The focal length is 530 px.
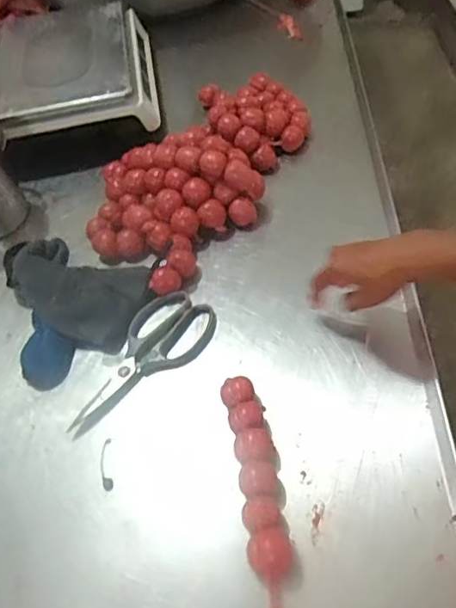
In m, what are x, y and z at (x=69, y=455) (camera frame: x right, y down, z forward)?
(-0.164, 0.160, 0.579)

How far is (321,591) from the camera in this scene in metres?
0.46

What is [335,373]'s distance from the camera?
1.898 ft

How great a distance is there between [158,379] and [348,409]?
21.7 centimetres

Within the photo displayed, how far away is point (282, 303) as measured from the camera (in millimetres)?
658

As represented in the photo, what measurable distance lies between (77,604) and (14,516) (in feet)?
0.37

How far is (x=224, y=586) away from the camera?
476mm

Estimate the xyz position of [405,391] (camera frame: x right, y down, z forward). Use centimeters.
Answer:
(19.2, 9.5, 54.9)

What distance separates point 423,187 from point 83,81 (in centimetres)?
138.9

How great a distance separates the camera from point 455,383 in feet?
4.55

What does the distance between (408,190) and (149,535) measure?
173.8cm

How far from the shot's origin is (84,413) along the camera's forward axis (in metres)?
0.59

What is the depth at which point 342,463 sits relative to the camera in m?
0.52

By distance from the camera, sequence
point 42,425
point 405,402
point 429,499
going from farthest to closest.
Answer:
point 42,425 → point 405,402 → point 429,499

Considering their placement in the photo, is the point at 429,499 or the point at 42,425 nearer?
the point at 429,499

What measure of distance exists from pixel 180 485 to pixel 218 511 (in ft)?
0.16

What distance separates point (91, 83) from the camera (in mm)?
931

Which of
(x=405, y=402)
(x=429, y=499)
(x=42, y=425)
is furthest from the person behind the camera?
(x=42, y=425)

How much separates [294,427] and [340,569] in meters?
0.14

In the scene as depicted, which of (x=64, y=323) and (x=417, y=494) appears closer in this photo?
(x=417, y=494)

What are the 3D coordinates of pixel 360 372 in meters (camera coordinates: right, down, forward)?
(0.148, 0.076, 0.571)

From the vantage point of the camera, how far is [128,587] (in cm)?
49.4

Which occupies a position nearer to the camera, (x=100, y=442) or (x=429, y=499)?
(x=429, y=499)
